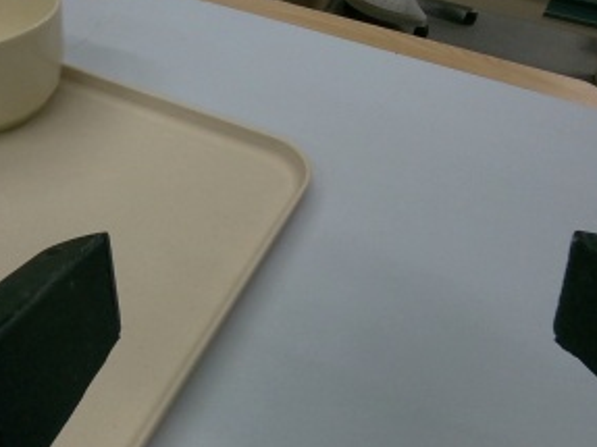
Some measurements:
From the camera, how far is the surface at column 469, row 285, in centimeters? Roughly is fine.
23 cm.
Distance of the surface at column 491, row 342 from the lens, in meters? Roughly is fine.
0.21 m.
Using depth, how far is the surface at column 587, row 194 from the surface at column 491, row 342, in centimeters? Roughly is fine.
14 cm.
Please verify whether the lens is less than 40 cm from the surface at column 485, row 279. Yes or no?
Yes.
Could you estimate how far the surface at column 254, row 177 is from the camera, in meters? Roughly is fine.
0.27 m.
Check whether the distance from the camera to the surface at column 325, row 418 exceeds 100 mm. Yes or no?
Yes.
